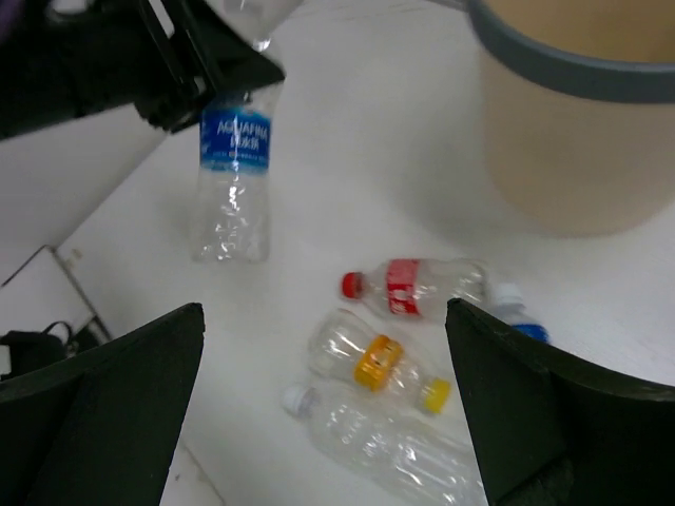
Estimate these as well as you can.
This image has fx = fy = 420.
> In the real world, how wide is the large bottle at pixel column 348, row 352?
about 5.3 centimeters
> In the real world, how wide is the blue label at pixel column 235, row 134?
about 5.2 centimeters
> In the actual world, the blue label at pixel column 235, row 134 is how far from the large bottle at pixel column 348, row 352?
about 26.0 centimeters
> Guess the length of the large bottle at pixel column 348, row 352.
about 16.0 centimeters
